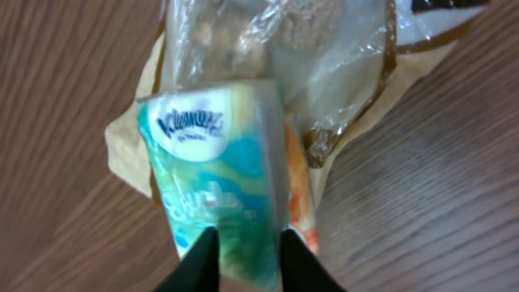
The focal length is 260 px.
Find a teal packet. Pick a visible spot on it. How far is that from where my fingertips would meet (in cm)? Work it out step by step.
Where the fingertips would meet: pixel (256, 241), depth ~ 9.5 cm
Teal packet: pixel (212, 129), depth ~ 8.1 cm
Forward = object depth - fingertip depth = 8.1 - 9.5 = -1.4 cm
Right of the fingertips ~ -1.4 cm
Down from the fingertips ~ -4.0 cm
Distance = sqrt(forward**2 + right**2 + down**2) = sqrt((-1.4)**2 + (-1.4)**2 + (-4.0)**2) = 4.5 cm
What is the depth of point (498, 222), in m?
0.154
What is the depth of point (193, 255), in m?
0.070
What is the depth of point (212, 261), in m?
0.071
